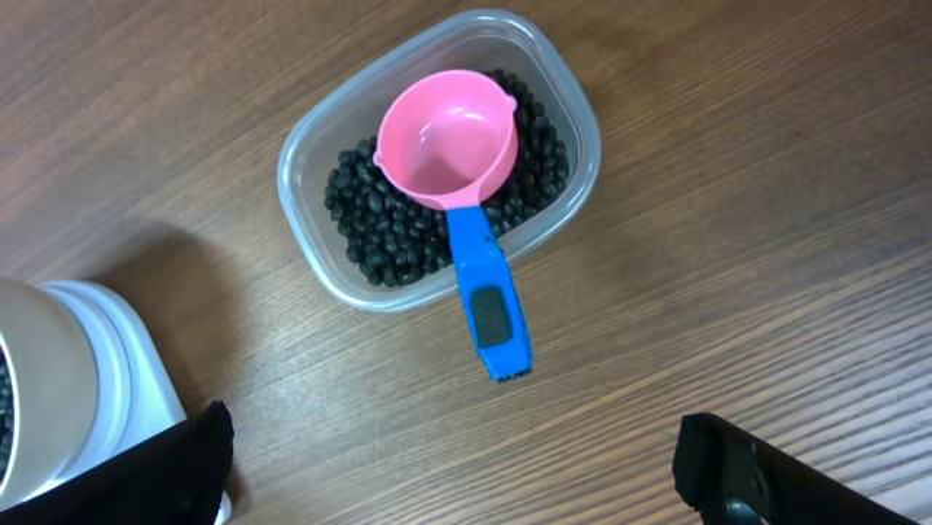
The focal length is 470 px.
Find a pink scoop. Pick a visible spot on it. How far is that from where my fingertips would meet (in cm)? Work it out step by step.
Where the fingertips would meet: pixel (460, 435), depth ≈ 9.5 cm
Pink scoop: pixel (447, 133), depth ≈ 26.1 cm
Forward = object depth - fingertip depth = 26.1 - 9.5 = 16.6 cm
Right of the fingertips ≈ -0.7 cm
Down from the fingertips ≈ -10.5 cm
Total distance = √(forward² + right² + down²) = √(16.6² + (-0.7)² + (-10.5)²) = 19.7 cm
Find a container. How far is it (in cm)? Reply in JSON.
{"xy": [487, 38], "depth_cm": 23.7}
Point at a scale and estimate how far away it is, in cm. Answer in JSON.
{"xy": [140, 409], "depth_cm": 32.7}
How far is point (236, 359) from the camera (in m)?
0.340
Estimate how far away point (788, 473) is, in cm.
6.8
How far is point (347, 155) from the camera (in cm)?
27.6
